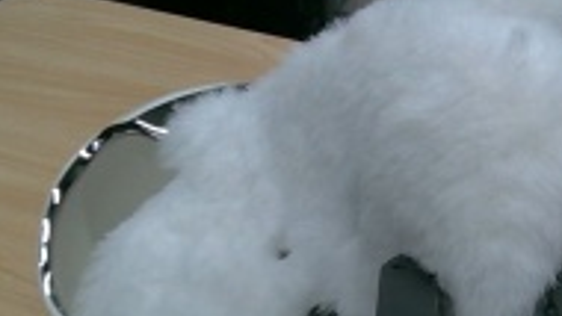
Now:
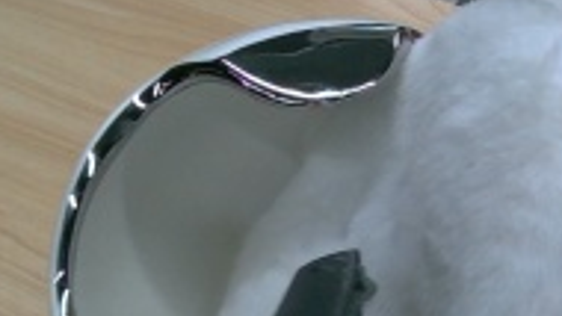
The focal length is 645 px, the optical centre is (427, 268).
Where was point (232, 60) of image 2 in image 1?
[143, 119]
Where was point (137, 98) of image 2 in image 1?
[83, 152]
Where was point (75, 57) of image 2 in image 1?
[49, 134]
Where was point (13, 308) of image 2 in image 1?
out of view
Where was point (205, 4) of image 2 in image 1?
[150, 79]
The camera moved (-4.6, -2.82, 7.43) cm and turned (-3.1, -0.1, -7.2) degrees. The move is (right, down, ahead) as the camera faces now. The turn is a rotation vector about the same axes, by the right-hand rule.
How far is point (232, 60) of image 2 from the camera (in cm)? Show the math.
Same point in image 1: (143, 119)
Lens distortion: small
With the camera's turn undone = (143, 119) rotated by (3.1, 0.1, 7.2) degrees = (163, 47)
Disparity in x = 163 − 232 = -69 px
Pixels from centre = 163 − 427 = -264 px
Depth = (focal length × move right − pixels from centre × move ahead) ÷ disparity = (645 × (-4.6) − (-264) × 7.43) ÷ (-69) = (-2967 − (-1961.52)) ÷ (-69) = -1005.48 ÷ (-69) = 14.6 cm
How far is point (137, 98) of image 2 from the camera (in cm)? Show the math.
Same point in image 1: (83, 152)
Lens distortion: small
With the camera's turn undone = (83, 152) rotated by (3.1, 0.1, 7.2) degrees = (100, 73)
Disparity in x = 100 − 137 = -37 px
Pixels from centre = 100 − 427 = -327 px
Depth = (focal length × move right − pixels from centre × move ahead) ÷ disparity = (645 × (-4.6) − (-327) × 7.43) ÷ (-37) = (-2967 − (-2429.61)) ÷ (-37) = -537.39 ÷ (-37) = 14.5 cm
